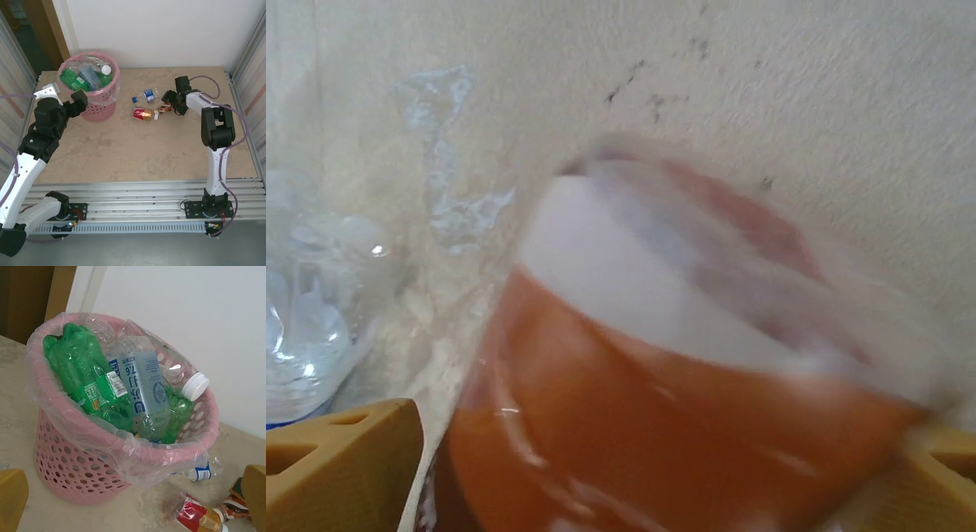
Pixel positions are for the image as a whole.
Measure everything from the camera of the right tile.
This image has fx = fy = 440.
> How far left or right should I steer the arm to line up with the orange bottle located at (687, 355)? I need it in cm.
right: 1.2 centimeters
